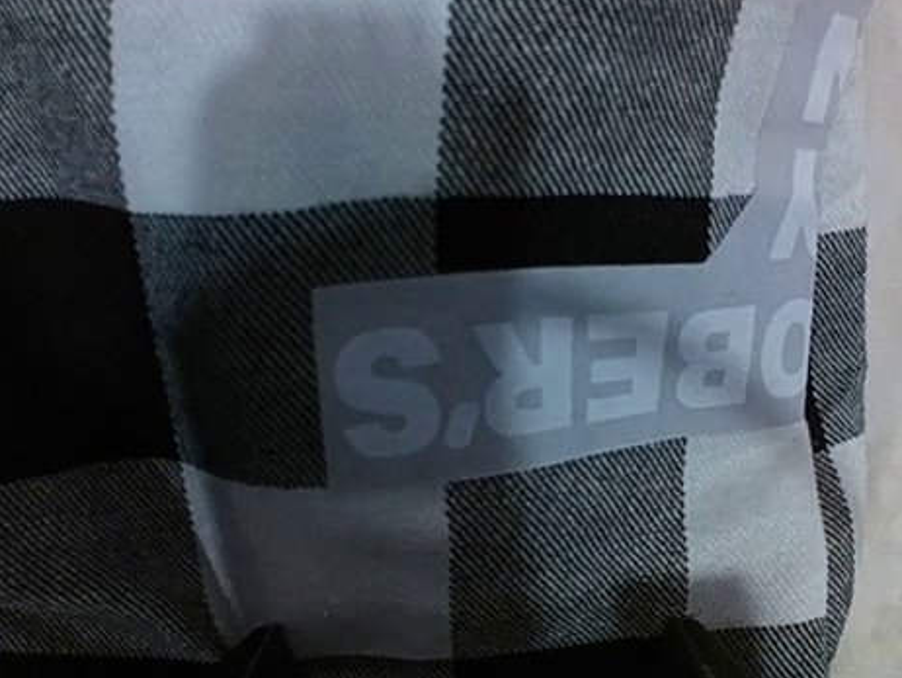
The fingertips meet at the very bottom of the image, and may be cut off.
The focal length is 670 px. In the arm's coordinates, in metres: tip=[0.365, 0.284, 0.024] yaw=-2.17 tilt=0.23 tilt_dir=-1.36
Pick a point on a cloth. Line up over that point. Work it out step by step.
Cloth: at (532, 94)
Where the gripper would land: (475, 661)
Gap right in the image ≈ 0.009 m
Gap up in the image ≈ 0.081 m
Image right, in the arm's axes = (cos(yaw), sin(yaw)) = (cos(-2.17), sin(-2.17)) = (-0.564, -0.826)
Image up, in the arm's axes = (-sin(yaw), cos(yaw)) = (0.826, -0.564)
Move = gap right * image right + gap up * image up = 0.009 * (-0.564, -0.826) + 0.081 * (0.826, -0.564) = (0.062, -0.053) m
Target = tip + move = (0.365, 0.284) + (0.062, -0.053) = (0.427, 0.231) m
Length of the move = sqrt(0.062^2 + (-0.053)^2) = 0.082 m
Already lined up (within 0.02 m)? 0.082 >= 0.02, so no
